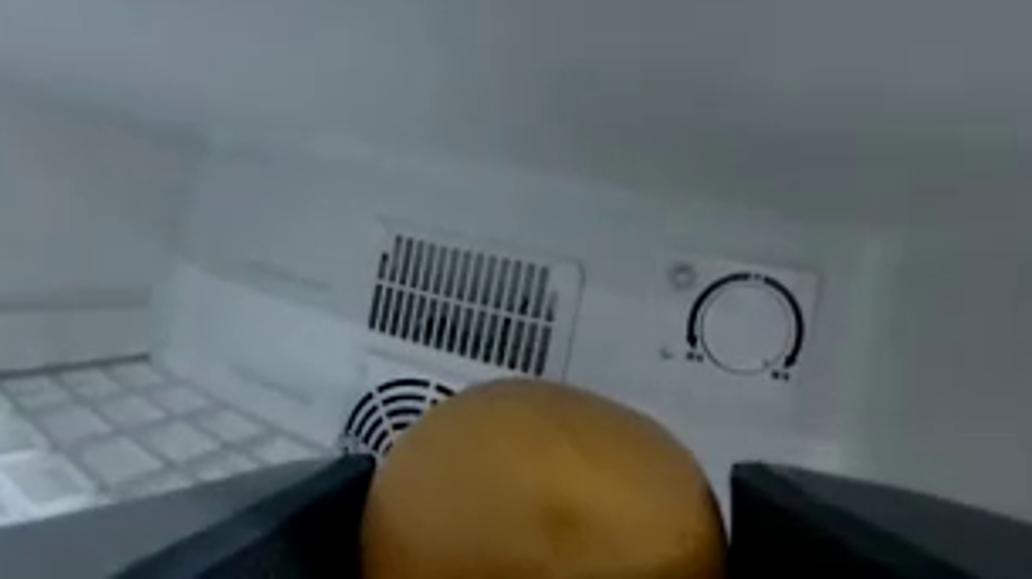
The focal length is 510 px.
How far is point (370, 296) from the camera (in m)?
0.232
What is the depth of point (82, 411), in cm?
17.1
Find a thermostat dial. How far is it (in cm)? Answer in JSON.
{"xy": [742, 323], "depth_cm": 19.0}
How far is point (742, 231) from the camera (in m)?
0.193
